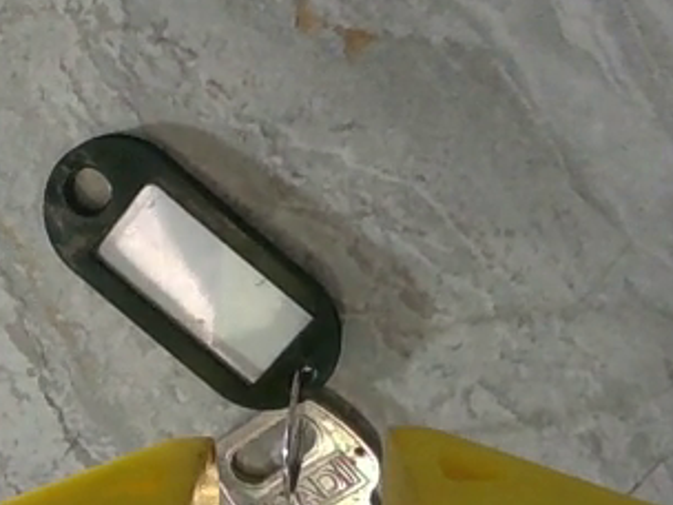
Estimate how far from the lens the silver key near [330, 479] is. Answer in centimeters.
around 13.4 centimeters
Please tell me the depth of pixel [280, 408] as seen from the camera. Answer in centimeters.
around 12.9 centimeters
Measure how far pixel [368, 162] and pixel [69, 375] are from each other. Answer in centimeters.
around 5.7 centimeters
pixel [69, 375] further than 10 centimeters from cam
yes
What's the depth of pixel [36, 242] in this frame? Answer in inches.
around 5.0 inches
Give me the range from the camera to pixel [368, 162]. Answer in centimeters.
around 11.7 centimeters
